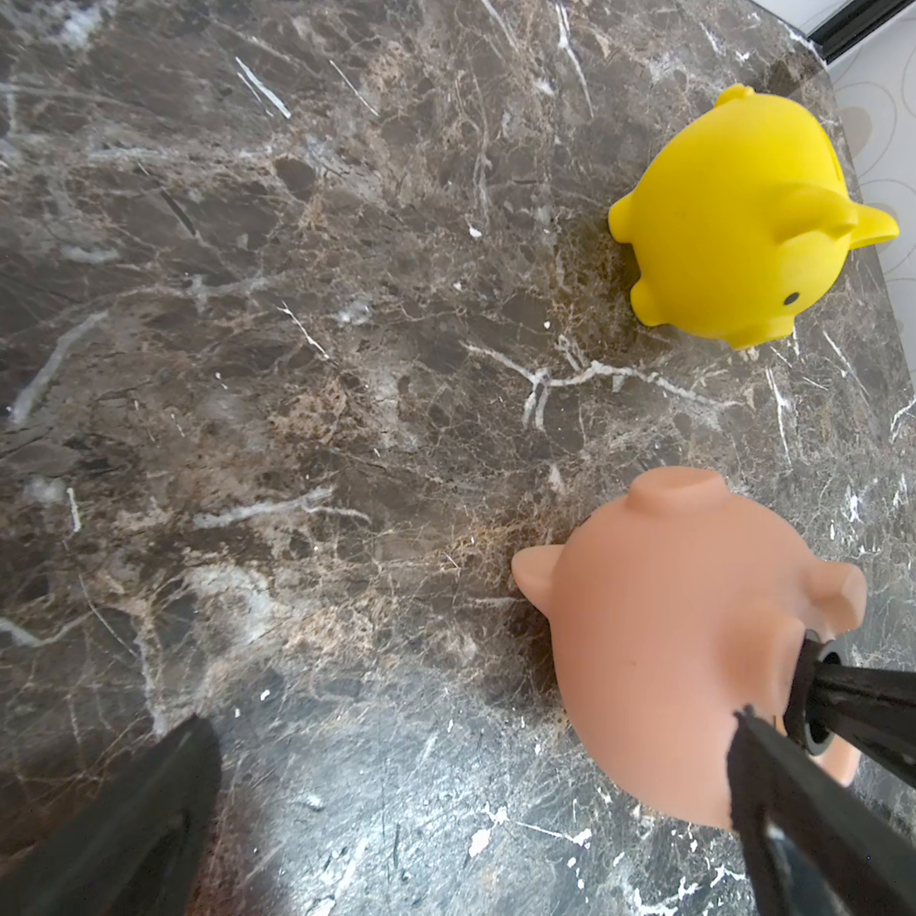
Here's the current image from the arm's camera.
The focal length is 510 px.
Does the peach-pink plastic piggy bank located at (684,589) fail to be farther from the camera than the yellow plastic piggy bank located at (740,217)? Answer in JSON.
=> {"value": "yes"}
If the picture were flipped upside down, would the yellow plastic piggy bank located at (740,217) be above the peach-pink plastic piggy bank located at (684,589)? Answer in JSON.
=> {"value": "no"}
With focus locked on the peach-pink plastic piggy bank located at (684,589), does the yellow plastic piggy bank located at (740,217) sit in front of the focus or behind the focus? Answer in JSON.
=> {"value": "behind the focus"}
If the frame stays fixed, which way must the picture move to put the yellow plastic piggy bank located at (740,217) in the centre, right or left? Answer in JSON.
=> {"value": "left"}
